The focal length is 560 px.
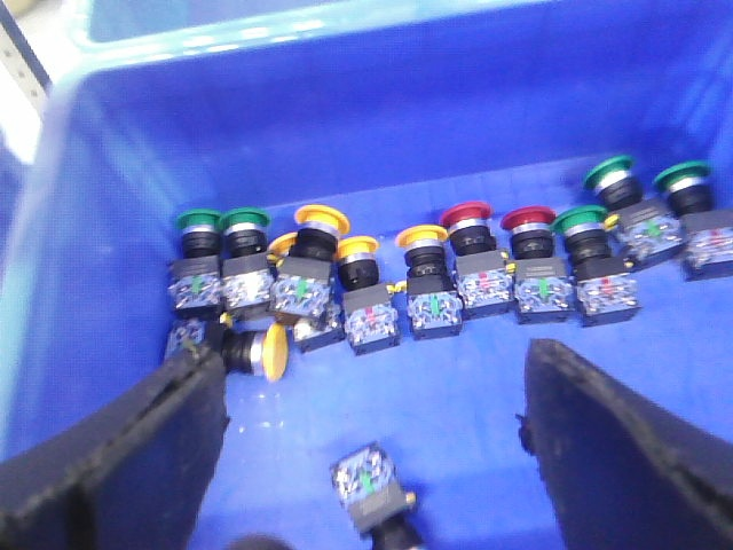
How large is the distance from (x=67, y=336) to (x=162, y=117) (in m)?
0.15

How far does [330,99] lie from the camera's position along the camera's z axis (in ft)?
1.17

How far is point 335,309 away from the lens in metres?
0.38

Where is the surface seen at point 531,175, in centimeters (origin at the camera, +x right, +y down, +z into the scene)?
(12.9, -5.8, 44.2)

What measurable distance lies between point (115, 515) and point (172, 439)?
16mm

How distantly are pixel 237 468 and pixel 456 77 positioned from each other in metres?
0.28

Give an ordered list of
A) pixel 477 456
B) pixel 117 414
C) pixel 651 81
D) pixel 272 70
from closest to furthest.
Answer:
pixel 117 414
pixel 272 70
pixel 477 456
pixel 651 81

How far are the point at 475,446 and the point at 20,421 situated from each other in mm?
250

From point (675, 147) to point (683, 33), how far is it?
0.356 feet

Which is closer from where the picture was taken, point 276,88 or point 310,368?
point 276,88

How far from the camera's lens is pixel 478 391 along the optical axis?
371 mm

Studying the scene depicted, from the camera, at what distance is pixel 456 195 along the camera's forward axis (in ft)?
1.45

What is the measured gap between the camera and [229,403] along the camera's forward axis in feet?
1.24

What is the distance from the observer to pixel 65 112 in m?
0.30

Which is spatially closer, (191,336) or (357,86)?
(357,86)

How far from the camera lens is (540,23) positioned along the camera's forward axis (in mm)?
326

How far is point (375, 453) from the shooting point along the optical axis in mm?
334

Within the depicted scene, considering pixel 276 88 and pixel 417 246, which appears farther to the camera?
pixel 417 246

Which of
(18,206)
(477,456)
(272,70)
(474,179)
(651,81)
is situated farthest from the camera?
(474,179)

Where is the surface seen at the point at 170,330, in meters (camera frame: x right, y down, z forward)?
(-0.134, 0.055, 0.383)

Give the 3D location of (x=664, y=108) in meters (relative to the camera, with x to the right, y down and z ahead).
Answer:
(0.214, -0.102, 0.408)

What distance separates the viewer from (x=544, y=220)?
1.287 feet

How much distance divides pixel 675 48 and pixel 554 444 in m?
0.34
